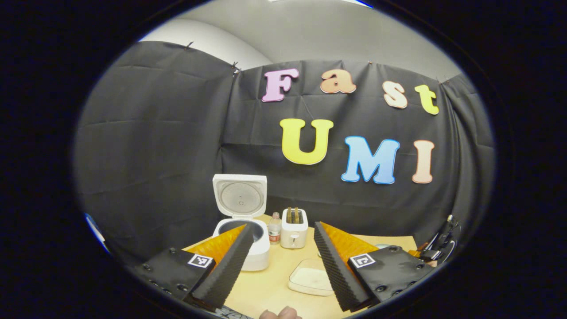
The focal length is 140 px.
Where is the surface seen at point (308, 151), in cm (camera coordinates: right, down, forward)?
(15.8, -7.6, 92.6)

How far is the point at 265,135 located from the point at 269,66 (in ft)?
2.549

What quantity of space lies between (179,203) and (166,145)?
1.487ft

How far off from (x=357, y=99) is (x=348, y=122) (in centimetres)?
20.4

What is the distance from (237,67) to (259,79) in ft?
1.629

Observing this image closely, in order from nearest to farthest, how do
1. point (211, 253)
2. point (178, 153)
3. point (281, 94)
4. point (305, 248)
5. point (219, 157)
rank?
point (211, 253)
point (305, 248)
point (178, 153)
point (281, 94)
point (219, 157)

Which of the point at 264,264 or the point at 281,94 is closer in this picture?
the point at 264,264

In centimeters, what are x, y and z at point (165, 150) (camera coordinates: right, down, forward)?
(-76.6, -8.1, 67.0)

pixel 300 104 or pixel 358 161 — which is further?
pixel 300 104

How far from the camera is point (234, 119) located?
1.123 m

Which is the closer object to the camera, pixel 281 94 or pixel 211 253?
pixel 211 253

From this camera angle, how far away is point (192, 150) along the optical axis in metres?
0.875

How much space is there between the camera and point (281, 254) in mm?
561

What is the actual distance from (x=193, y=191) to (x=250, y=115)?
31.65 inches

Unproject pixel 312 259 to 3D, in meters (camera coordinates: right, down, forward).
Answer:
(0.137, 0.539, 0.523)

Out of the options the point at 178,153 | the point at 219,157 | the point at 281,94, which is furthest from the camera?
the point at 219,157

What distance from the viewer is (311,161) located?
0.902 metres

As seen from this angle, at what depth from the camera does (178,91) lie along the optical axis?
0.677 meters

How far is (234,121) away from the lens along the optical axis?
1.122 m

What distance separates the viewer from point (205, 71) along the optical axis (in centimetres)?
83.6

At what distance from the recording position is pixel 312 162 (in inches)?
35.53

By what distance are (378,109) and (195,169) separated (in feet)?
4.461

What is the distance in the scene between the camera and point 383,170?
2.412ft
